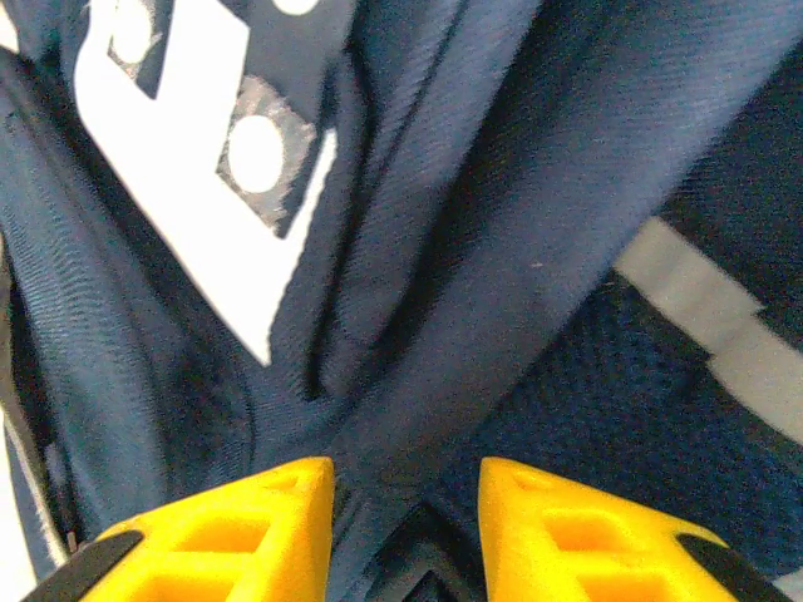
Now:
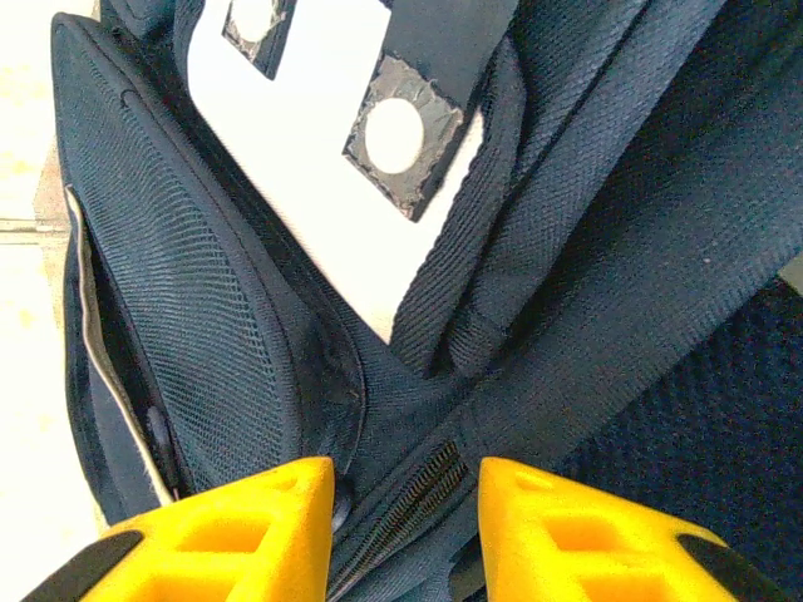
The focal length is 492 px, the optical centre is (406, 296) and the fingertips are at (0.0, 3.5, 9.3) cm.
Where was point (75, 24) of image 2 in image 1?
out of view
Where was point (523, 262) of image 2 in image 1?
[379, 275]
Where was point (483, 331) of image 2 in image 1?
[349, 349]
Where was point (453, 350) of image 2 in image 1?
[324, 369]
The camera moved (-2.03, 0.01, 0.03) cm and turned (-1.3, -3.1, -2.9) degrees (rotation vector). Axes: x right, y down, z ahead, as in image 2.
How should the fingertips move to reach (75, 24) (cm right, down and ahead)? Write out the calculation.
Same point in image 1: out of view, so can't triangulate
Depth by eye ≈ 17.3 cm
Right of the camera ≈ -11.8 cm
Down from the camera ≈ -9.7 cm
From the fingertips = (right, down, depth) − fingertips = (-11.8, -9.7, 17.3) − (0.0, 3.5, 9.3) = (-11.8, -13.2, 8.0) cm
Between the fingers? no
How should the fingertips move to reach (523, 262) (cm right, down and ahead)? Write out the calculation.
Same point in image 1: (379, 275)
Lens distortion: small
Corrected for the turn = (379, 275) rotated by (1.3, 3.1, 2.9) degrees = (407, 263)
Disparity in x = 407 − 523 = -116 px
Pixels from centre = 407 − 406 = 1 px
Depth = (focal length × move right − pixels from centre × move ahead) / disparity = (492 × (-2.03) − 1 × 0.03) / (-116) = (-998.76 − 0.03) / (-116) = -998.79 / (-116) = 8.6 cm
Right of the camera = (x − centre x) × depth / focal length = (523 − 406) × 8.6 / 492 = 2.0 cm
Down from the camera = (y − centre y) × depth / focal length = (262 − 296) × 8.6 / 492 = -0.6 cm
From the fingertips = (right, down, depth) − fingertips = (2.0, -0.6, 8.6) − (0.0, 3.5, 9.3) = (2.0, -4.1, -0.7) cm
Between the fingers? no
